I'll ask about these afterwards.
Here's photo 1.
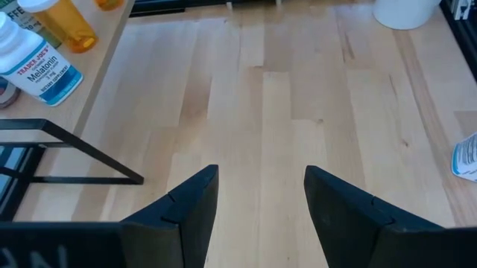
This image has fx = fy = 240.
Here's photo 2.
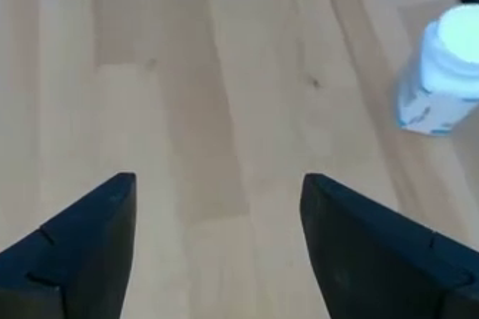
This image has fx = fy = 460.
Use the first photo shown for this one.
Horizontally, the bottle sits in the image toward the left.
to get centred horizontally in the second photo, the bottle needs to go left.
